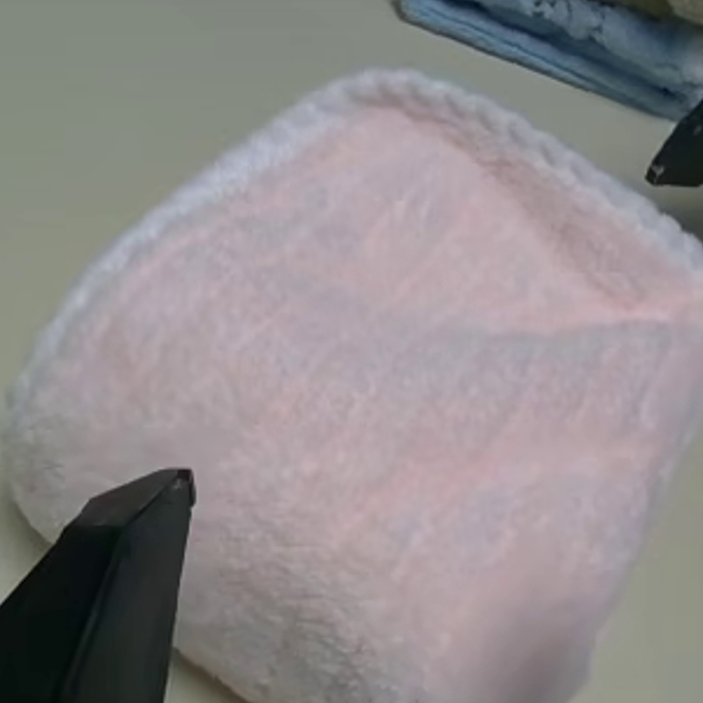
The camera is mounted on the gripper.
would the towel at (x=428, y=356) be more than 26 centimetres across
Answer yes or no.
No
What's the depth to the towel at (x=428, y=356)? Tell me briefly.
Depth: 21.1 centimetres.
